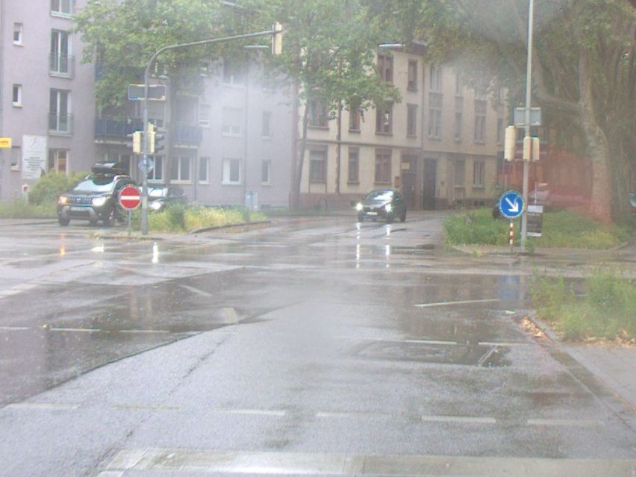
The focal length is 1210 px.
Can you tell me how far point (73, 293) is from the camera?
32542mm

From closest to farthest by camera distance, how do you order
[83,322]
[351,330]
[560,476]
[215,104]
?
[560,476] < [351,330] < [83,322] < [215,104]

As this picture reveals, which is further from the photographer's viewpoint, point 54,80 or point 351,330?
point 54,80

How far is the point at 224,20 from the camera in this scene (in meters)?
58.7

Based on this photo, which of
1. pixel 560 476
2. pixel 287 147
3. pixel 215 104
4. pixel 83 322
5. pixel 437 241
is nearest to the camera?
pixel 560 476

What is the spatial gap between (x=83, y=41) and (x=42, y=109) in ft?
12.3

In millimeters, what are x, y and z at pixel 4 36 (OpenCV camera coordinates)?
(-14495, -8880, 56247)

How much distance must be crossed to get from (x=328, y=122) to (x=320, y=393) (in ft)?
231

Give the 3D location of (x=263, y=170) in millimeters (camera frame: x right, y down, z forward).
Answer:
(-3319, -3917, 73271)

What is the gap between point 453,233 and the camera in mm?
35354

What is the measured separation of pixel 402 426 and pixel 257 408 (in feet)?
3.43

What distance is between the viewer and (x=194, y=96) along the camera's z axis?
2225 inches

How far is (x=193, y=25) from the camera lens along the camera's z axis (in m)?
53.3

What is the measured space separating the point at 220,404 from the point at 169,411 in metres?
0.41

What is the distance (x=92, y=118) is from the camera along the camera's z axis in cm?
6112

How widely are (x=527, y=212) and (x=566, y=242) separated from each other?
4.73 meters

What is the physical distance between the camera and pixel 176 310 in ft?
108

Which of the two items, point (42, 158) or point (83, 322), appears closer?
point (83, 322)

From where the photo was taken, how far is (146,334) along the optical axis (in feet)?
108

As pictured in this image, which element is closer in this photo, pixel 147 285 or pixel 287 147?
pixel 147 285

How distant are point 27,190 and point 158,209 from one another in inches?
661

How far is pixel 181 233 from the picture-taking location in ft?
122

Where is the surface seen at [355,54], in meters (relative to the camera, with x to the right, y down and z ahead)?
(2.18, -10.19, 69.68)
